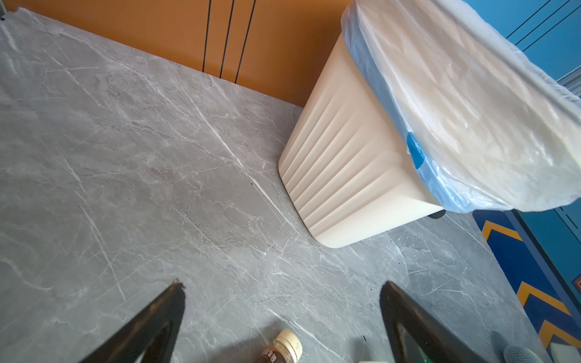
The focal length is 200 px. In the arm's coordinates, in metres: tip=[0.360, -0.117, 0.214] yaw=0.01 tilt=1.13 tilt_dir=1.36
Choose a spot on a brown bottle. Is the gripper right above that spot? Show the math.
Brown bottle: at (285, 351)
Where the gripper would land: (212, 319)
Offset right in the picture: about 0.081 m
Offset up in the picture: about -0.029 m
Picture right, in the arm's axes = (cos(yaw), sin(yaw)) = (cos(0.01), sin(0.01)) = (1.000, 0.010)
Picture up, in the arm's axes = (-sin(yaw), cos(yaw)) = (-0.010, 1.000)
Move = offset right * picture right + offset up * picture up = 0.081 * (1.000, 0.010) + (-0.029) * (-0.010, 1.000) = (0.081, -0.028) m
New position = tip + move = (0.360, -0.117) + (0.081, -0.028) = (0.441, -0.145) m
Length of the move = sqrt(0.081^2 + (-0.028)^2) = 0.086 m
Lined up (within 0.02 m)? 0.086 >= 0.02, so no
